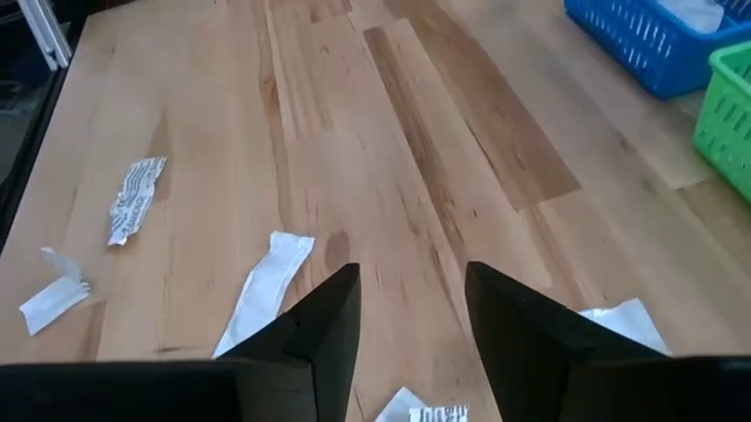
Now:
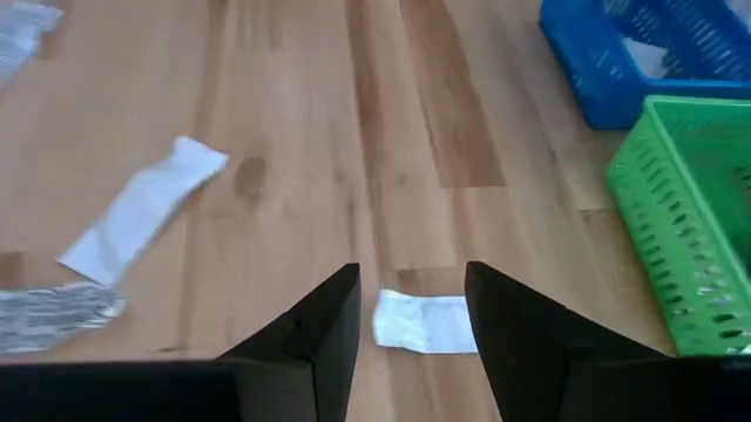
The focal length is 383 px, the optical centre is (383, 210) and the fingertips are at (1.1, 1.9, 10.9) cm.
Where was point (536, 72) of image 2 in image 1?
[580, 62]
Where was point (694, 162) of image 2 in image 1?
out of view
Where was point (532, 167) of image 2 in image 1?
[605, 160]
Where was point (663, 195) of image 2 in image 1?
out of view
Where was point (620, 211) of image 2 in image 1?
[725, 178]
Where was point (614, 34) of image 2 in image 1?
[649, 1]
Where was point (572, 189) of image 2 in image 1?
[657, 170]
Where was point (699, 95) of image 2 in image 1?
out of view
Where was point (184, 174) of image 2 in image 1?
[283, 263]
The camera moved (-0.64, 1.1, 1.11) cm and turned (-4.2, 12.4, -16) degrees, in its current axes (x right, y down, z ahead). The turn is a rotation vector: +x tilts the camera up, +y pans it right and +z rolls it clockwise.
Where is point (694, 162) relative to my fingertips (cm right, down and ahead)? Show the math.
Same point in image 1: out of view, so can't triangulate
Estimated depth ~ 25.4 cm
Right of the camera ~ 20.9 cm
Down from the camera ~ -3.3 cm
From the fingertips = (right, down, depth) - fingertips = (20.9, -3.3, 25.4) - (1.1, 1.9, 10.9) = (19.8, -5.2, 14.5) cm
Would the fingertips close on that exact spot? no
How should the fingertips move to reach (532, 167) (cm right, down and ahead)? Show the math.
Same point in image 1: (605, 160)
Lens distortion: small
Corrected for the turn = (605, 160) rotated by (4.2, -12.4, 16) degrees = (515, 185)
Parallax in y = 185 - 167 = 18 px
Pixels from centre = 185 - 210 = -25 px
Depth = (focal length * move down - pixels from centre * move ahead) / parallax = (383 * 1.1 - (-25) * 1.11) / 18 = (421.3 - (-27.75)) / 18 = 449.05 / 18 = 24.9 cm
Right of the camera = (x - centre x) * depth / focal length = (532 - 383) * 24.9 / 383 = 9.7 cm
Down from the camera = (y - centre y) * depth / focal length = (167 - 210) * 24.9 / 383 = -2.8 cm
From the fingertips = (right, down, depth) - fingertips = (9.7, -2.8, 24.9) - (1.1, 1.9, 10.9) = (8.6, -4.7, 14.0) cm
Would the fingertips close on that exact spot? no
